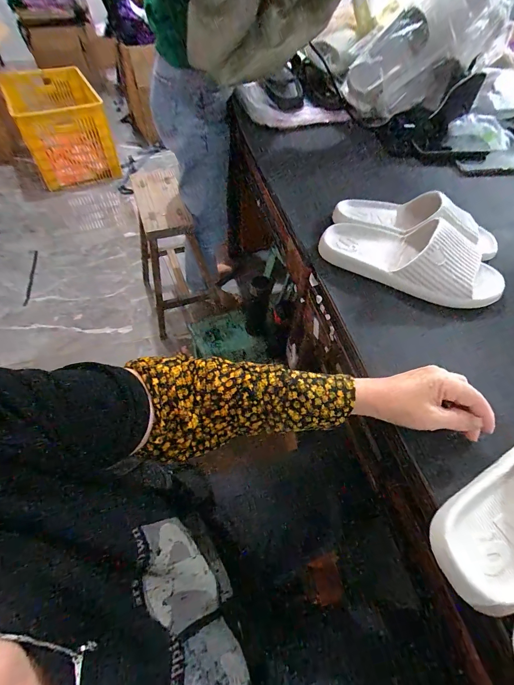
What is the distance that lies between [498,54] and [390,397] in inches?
44.43

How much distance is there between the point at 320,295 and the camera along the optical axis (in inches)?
20.63

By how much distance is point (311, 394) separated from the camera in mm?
344

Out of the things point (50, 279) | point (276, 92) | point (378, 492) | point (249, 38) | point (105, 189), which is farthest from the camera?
point (105, 189)

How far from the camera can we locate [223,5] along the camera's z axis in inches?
21.43

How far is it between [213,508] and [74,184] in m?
2.710

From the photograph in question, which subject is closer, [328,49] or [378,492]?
[378,492]

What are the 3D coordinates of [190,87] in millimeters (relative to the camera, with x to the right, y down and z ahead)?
(-163, -623, 809)

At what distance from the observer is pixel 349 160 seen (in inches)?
34.49

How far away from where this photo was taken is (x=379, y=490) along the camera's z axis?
411mm

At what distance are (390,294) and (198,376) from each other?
319 millimetres

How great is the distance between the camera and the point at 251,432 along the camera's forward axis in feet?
1.218

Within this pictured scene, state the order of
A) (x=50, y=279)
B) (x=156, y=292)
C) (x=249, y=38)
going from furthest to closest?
(x=50, y=279) → (x=156, y=292) → (x=249, y=38)

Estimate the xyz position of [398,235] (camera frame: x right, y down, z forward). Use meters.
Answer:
(0.230, -0.172, 0.527)

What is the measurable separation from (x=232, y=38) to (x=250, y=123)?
0.214 metres

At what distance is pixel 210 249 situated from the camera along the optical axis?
59.16 inches

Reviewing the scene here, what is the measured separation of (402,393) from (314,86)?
1.014m

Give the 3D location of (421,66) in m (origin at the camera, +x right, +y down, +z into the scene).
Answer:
(0.391, -0.652, 0.782)

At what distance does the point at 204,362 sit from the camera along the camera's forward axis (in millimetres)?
350

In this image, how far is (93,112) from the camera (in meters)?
2.092

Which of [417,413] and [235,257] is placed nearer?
[417,413]

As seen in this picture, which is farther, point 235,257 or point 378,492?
point 235,257

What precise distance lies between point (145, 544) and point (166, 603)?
0.063 m
